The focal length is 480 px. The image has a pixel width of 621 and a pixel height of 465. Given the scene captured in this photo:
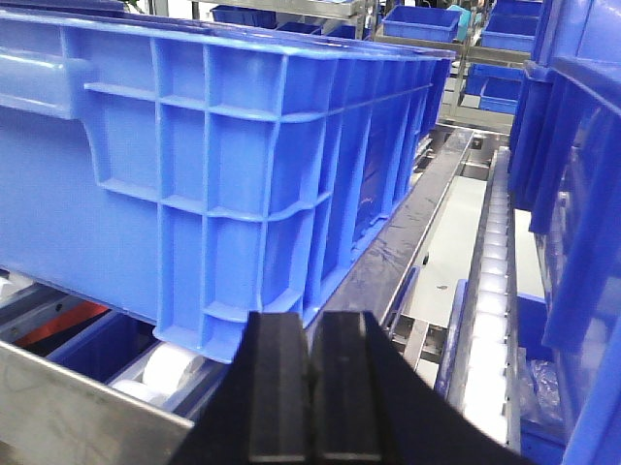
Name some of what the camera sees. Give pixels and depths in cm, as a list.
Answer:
- ribbed blue crate [224,165]: 22.1 cm

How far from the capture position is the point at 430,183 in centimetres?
57.1

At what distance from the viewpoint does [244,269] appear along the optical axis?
0.240 m

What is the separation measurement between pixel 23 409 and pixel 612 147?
319mm

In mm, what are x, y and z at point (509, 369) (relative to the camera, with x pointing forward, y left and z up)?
(310, -130, -100)

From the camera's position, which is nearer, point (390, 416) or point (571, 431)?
point (390, 416)

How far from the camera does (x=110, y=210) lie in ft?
0.852

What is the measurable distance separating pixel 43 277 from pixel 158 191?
0.132m

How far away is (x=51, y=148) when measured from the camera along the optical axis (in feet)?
0.847

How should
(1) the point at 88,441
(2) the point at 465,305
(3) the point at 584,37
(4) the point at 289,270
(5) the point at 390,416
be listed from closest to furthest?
(5) the point at 390,416, (1) the point at 88,441, (4) the point at 289,270, (2) the point at 465,305, (3) the point at 584,37

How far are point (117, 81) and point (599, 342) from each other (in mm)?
259

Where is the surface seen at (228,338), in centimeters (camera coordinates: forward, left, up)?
(25.5, 4.3, -6.6)

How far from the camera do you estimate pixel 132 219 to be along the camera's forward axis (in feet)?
0.839

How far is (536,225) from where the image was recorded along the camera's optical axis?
488 mm

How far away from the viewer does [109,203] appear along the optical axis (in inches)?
10.16

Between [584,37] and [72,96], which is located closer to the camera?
[72,96]

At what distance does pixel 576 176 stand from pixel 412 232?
0.442 feet

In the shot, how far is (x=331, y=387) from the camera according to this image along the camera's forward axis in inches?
3.33
